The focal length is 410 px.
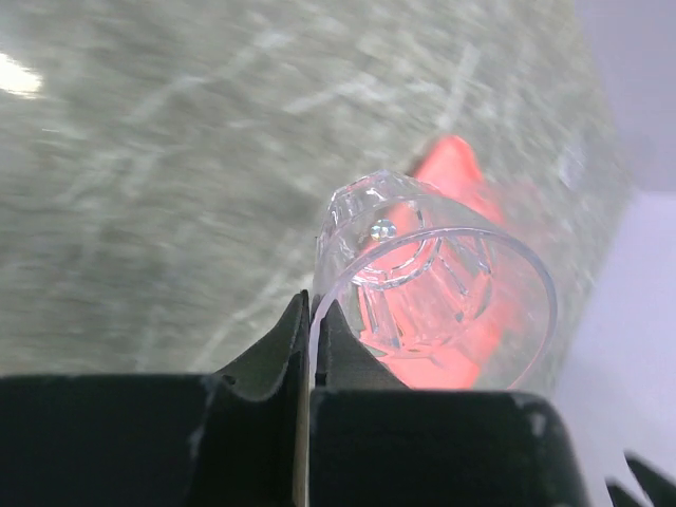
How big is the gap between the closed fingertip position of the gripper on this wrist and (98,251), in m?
0.151

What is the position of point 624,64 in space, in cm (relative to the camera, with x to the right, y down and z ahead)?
(40.3, -26.7, 57.1)

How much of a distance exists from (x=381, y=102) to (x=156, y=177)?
19.1 cm

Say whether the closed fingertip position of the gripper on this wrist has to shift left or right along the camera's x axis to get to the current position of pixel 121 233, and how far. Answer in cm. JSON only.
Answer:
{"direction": "left", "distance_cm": 11.6}

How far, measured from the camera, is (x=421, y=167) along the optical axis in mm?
388

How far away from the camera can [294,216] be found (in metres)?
0.309

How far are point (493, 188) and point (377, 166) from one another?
20.0 centimetres

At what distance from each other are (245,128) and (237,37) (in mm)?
53

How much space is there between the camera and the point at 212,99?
24.9 centimetres

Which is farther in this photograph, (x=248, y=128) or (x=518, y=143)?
(x=518, y=143)

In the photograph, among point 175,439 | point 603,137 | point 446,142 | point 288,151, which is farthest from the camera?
point 603,137

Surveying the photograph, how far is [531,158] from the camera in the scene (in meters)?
0.531

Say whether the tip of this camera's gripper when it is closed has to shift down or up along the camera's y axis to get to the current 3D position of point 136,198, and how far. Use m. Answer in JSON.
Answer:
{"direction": "up", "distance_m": 0.051}

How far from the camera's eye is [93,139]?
21.4cm

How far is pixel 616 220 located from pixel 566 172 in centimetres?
31.4

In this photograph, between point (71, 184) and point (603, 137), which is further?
point (603, 137)

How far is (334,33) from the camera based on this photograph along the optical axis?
293 millimetres

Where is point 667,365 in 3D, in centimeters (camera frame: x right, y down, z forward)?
(60.2, 20.0, 74.5)

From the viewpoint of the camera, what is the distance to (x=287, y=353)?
91mm

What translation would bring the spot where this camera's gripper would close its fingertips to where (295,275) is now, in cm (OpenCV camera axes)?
(-2.6, -0.3, 17.4)

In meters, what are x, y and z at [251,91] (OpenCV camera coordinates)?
(-0.054, -0.106, 0.264)

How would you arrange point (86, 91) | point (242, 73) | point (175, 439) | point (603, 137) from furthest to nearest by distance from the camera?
point (603, 137) > point (242, 73) > point (86, 91) > point (175, 439)

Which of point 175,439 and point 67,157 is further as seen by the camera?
point 67,157

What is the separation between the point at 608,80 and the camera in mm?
609

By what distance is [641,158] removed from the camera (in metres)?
0.755

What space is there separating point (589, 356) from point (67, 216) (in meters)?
0.923

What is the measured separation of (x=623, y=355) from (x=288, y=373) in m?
0.923
